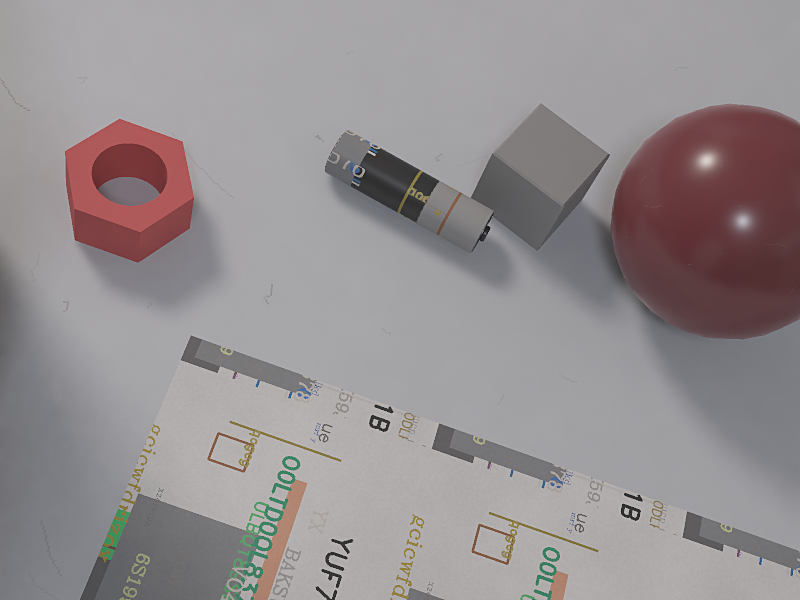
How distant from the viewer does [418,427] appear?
13.88 inches

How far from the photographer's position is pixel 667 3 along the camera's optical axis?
0.449 metres

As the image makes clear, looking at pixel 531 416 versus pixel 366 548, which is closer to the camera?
pixel 366 548

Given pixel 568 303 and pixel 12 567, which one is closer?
pixel 12 567

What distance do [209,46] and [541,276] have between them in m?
0.125

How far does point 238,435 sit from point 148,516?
32mm

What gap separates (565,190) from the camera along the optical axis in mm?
369

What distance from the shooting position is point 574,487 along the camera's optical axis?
0.354 meters

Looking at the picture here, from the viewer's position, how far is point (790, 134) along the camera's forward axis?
13.53 inches

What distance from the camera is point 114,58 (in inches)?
15.31

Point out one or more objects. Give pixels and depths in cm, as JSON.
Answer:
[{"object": "ball", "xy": [714, 222], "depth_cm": 33.6}, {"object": "nut", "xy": [135, 161], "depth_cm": 36.4}]

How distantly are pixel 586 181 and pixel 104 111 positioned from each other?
0.468ft

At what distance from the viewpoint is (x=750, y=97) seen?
1.433 ft

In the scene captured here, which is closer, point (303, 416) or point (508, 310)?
point (303, 416)

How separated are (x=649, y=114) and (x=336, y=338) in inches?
5.45

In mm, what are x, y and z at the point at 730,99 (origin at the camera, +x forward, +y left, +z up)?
(434, -112, 68)

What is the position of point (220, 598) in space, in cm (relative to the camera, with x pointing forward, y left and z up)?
(31.9, 4.5, -7.4)

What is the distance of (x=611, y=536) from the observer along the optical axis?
1.147ft
